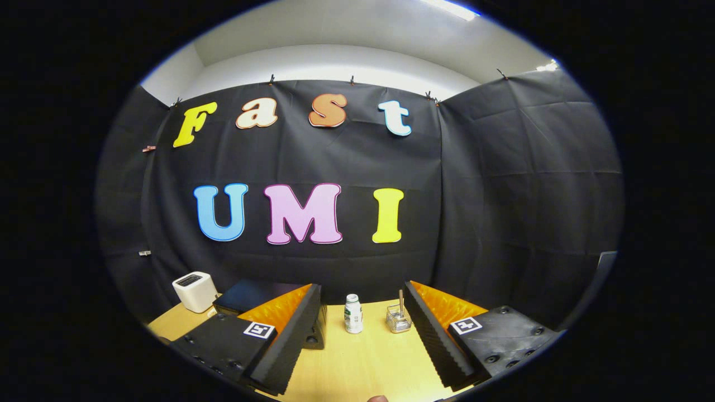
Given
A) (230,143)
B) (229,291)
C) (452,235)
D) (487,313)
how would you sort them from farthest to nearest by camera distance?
(452,235)
(230,143)
(229,291)
(487,313)

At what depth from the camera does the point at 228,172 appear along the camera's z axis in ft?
2.474

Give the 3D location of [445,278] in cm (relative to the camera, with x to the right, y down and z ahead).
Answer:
(53.6, 52.1, 101.2)

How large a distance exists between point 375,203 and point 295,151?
515 millimetres

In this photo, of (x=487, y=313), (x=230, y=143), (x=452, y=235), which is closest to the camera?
(x=487, y=313)

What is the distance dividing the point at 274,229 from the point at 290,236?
0.289 feet

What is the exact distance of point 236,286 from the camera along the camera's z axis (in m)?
0.493

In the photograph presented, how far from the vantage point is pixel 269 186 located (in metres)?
0.814

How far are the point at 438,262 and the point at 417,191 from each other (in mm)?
540

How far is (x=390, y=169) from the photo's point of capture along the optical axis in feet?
3.201

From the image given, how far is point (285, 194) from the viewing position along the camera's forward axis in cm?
83.4

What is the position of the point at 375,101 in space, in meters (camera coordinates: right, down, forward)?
(0.081, -0.760, 0.958)

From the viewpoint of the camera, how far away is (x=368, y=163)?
946 millimetres

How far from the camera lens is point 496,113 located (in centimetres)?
65.3

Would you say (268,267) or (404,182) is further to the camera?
(404,182)

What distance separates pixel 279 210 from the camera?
825mm

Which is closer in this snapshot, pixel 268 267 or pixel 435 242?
pixel 268 267

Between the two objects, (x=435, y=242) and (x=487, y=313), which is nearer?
(x=487, y=313)

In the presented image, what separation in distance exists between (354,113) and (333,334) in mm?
1213

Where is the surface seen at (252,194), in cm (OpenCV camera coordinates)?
(-54.1, -8.1, 79.1)

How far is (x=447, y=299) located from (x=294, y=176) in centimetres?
88.0

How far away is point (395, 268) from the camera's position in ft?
3.172

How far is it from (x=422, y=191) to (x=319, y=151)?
62.5 cm
